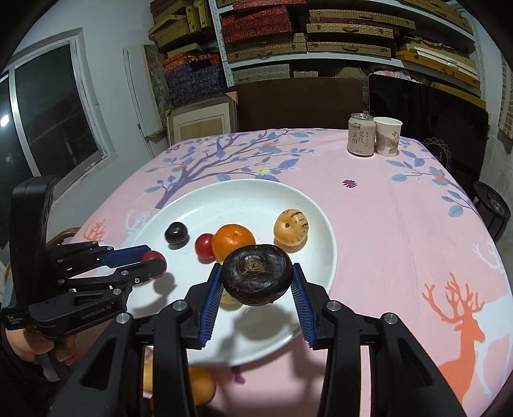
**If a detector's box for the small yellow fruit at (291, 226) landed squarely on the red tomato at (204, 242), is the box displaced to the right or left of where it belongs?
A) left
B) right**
A

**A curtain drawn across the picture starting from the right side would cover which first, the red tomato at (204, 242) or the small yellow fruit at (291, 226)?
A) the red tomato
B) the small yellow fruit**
B

